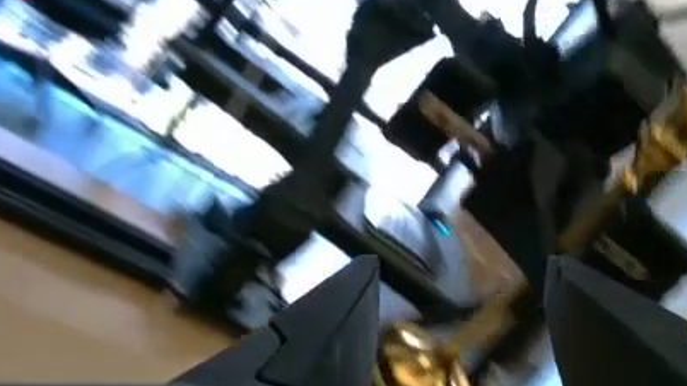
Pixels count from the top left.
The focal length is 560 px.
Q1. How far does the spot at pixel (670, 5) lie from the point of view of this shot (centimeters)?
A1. 310.5 cm

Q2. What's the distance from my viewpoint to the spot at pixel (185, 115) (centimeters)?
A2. 311.0 cm

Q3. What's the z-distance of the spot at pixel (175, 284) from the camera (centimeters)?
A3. 62.2 cm

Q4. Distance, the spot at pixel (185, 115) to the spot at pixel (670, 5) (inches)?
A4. 114.6 in

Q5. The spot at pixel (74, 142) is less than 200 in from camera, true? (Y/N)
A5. Y

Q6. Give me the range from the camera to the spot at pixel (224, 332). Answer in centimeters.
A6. 63.7 cm

